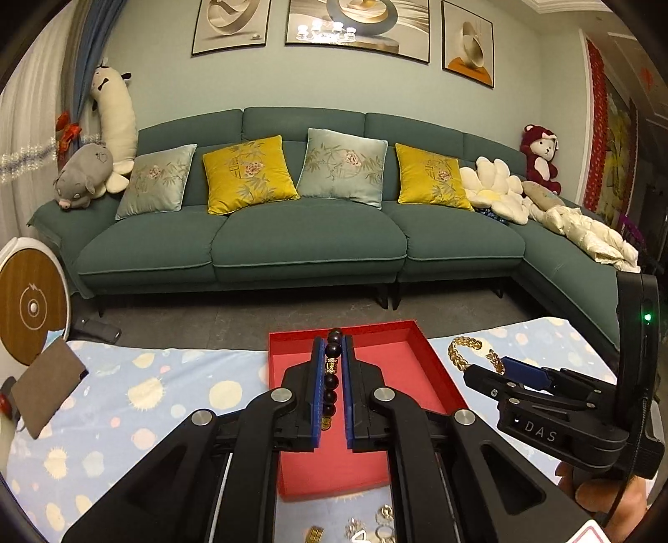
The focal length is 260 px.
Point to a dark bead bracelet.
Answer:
[331, 378]

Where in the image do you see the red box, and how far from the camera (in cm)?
(400, 371), 38.4 cm

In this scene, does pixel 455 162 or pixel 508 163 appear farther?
pixel 508 163

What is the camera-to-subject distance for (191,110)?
44.82 inches

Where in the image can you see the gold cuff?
(467,351)

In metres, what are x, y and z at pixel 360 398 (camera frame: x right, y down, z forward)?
(0.008, 0.039, 0.079)

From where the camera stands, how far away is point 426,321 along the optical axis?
3.557ft

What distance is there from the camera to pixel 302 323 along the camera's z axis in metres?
1.050

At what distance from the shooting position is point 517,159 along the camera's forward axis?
1.503 metres

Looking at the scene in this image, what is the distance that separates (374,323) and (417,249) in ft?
1.164

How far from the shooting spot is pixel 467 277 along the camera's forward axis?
3.456 ft

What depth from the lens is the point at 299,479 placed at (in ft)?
0.756

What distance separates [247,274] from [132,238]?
534 millimetres

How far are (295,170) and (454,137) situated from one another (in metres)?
1.079

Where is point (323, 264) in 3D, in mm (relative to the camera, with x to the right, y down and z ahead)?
(-42, -55, 881)

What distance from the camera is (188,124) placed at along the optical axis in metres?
1.111

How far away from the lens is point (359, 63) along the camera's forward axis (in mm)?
1176

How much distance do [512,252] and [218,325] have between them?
4.469 ft

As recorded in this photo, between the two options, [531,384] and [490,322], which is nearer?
[531,384]

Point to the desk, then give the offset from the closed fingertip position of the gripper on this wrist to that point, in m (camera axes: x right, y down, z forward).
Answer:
[146,401], offset (-0.283, 0.145, 0.148)

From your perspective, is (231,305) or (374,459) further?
(231,305)
